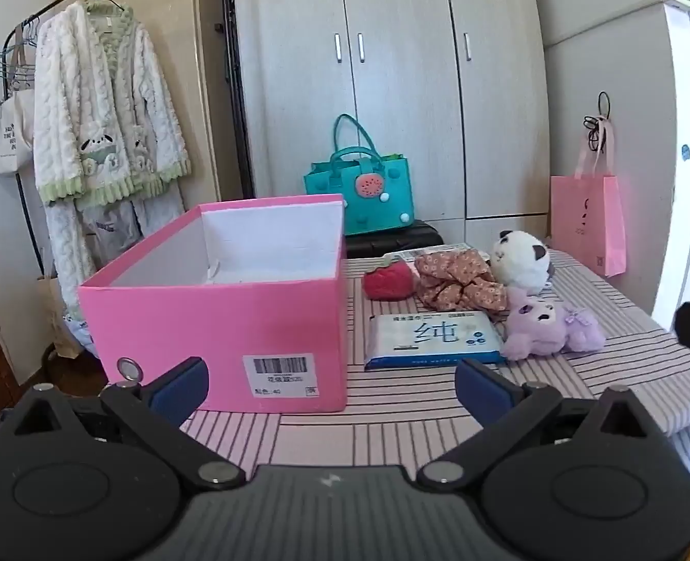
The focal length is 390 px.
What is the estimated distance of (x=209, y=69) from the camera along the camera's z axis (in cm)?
114.2

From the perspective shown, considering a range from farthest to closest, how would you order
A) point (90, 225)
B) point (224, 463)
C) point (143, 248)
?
1. point (90, 225)
2. point (143, 248)
3. point (224, 463)

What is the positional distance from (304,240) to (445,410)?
300 millimetres

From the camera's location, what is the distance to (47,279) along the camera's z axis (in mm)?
1091

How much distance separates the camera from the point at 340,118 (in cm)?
109.0

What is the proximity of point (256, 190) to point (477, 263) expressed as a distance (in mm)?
935

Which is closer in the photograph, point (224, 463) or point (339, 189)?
point (224, 463)

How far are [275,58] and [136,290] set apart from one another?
1041mm

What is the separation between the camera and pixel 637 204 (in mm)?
718

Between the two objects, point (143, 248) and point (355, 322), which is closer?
point (143, 248)

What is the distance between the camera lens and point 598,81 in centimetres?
79.6

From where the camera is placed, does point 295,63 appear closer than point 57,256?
No

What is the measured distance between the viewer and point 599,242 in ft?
2.69

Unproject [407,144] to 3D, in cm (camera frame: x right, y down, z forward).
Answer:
(19.8, -42.1, 113.3)

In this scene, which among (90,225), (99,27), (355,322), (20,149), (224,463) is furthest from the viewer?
(90,225)

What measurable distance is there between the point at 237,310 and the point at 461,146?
3.626ft

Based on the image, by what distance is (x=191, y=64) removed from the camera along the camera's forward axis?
108.0cm

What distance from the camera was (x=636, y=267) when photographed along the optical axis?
0.75 m

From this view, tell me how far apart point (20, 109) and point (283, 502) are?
1418 mm

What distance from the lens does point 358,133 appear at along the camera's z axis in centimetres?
111.1

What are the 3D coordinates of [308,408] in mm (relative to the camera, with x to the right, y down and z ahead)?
(-26, 92, 265)

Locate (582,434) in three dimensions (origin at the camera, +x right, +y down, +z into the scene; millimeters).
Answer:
(50, 32, 64)

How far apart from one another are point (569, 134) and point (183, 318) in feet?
4.12
